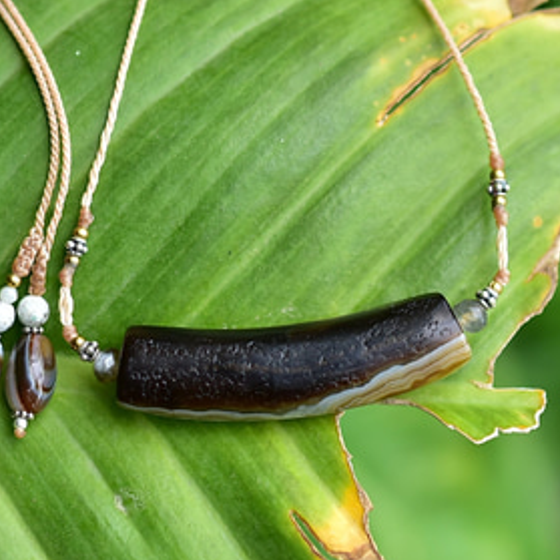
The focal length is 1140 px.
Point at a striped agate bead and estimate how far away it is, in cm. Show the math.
Position in the image: (290, 362)
Edge pixels: (117, 382), (466, 342)
Apparent span = √((466 - 117)² + (382 - 342)²) = 351 px
Real span ≈ 6.0 cm
Distance from the camera = focal length · real span / apparent span = 1140 · 6.0 / 351 = 19.5 cm
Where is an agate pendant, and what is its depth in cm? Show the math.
Position in the image: (31, 378)
Edge pixels: (21, 436), (37, 332)
Apparent span = √((37 - 21)² + (436 - 332)²) = 105 px
Real span ≈ 1.8 cm
Distance from the camera = focal length · real span / apparent span = 1140 · 1.8 / 105 = 19.5 cm
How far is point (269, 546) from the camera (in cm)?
18.9
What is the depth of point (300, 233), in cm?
20.3
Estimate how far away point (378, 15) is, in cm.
21.5
